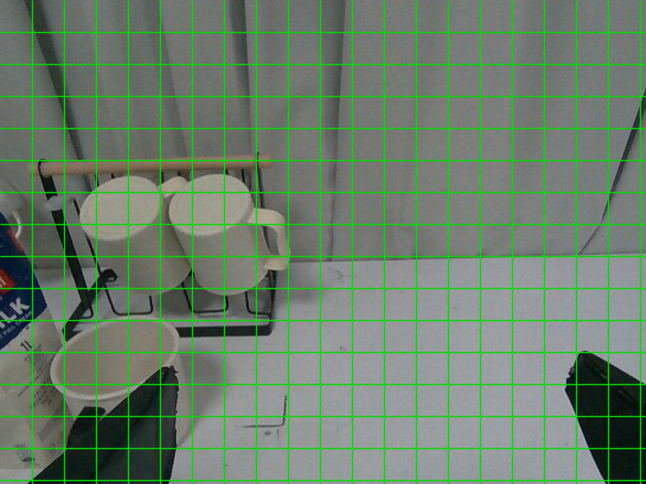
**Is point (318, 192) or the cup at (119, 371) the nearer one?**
Pretty sure it's the cup at (119, 371).

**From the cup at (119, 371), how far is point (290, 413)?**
It comes to 155 mm.

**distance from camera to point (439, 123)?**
That's 531 mm.

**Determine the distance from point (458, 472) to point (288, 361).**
About 188 mm, straight-line.

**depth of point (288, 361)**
Approximately 475 mm.

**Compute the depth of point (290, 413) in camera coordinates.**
416 mm.

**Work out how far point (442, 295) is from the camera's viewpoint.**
575 mm, roughly.

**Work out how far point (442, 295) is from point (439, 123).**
roughly 198 mm

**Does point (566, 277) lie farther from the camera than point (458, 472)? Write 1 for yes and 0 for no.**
1

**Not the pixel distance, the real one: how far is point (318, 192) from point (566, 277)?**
Best guess: 330 mm.

